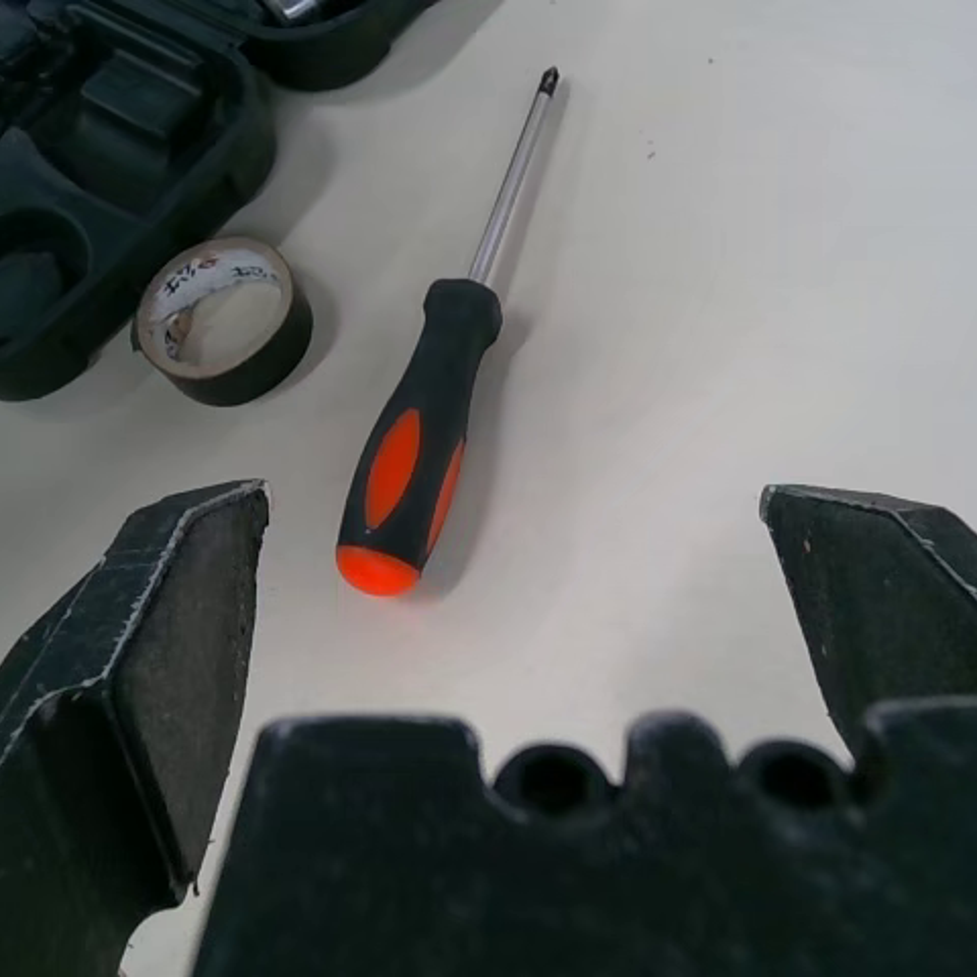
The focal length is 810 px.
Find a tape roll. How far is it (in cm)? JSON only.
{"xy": [224, 320], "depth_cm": 24.6}
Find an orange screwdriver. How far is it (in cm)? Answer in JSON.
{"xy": [406, 477], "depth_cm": 20.1}
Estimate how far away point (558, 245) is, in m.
0.234
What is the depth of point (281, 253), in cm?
25.6
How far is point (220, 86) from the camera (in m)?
0.269
